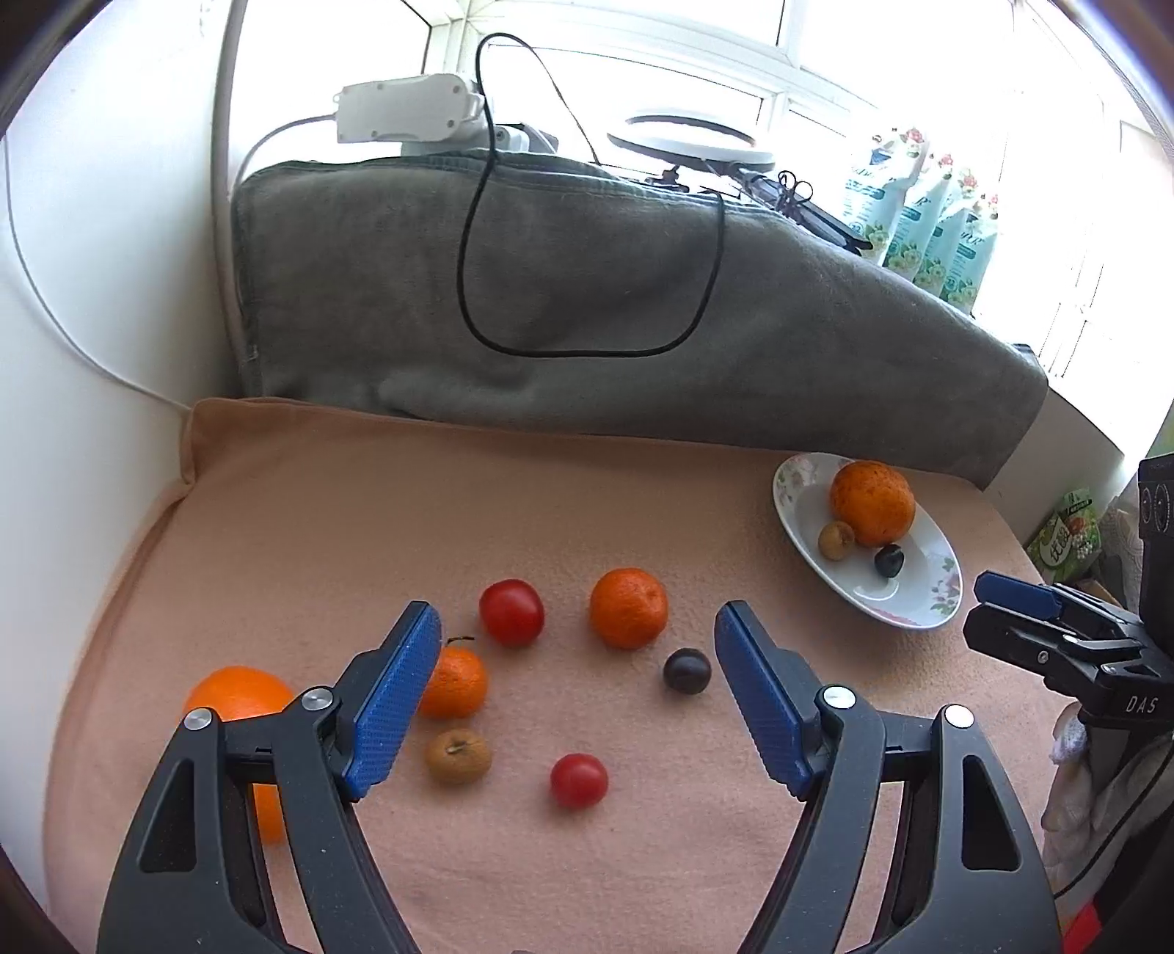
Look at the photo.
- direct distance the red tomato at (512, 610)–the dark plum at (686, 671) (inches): 3.4
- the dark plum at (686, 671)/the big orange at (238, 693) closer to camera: big orange
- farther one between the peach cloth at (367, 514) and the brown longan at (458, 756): peach cloth
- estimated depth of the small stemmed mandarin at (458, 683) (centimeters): 16.5
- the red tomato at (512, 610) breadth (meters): 0.032
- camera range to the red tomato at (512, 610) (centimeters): 20.4
